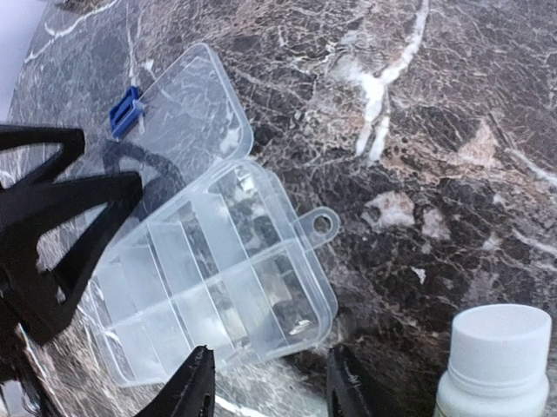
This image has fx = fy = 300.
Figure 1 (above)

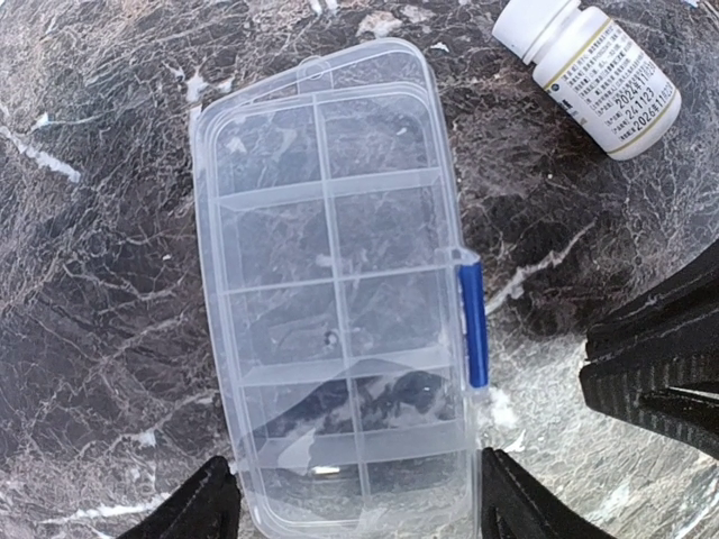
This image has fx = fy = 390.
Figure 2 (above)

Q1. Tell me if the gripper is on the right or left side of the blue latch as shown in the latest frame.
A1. Left

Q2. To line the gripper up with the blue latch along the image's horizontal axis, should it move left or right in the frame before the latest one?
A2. Left

